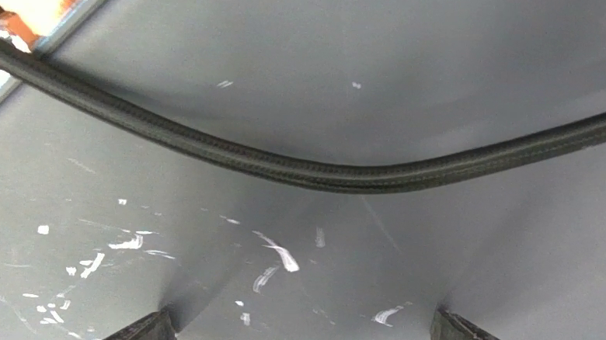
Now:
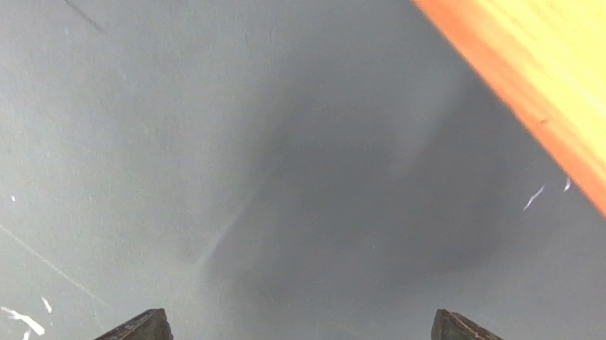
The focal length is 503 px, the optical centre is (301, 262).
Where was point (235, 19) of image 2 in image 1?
out of view
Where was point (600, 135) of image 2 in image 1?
out of view
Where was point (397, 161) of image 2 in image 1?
out of view
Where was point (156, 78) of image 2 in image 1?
out of view
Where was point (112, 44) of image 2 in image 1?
out of view
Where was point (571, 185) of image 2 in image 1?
out of view
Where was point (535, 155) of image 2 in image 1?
out of view
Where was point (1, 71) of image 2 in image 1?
out of view
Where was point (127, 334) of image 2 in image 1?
on the gripper
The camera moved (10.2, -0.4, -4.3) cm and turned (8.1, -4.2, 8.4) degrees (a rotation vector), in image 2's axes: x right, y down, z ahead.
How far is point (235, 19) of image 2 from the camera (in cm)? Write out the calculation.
In image 1: out of view, so can't triangulate
Depth by eye ≈ 13.5 cm
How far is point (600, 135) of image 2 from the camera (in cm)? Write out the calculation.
In image 1: out of view, so can't triangulate
Depth by eye ≈ 18.9 cm
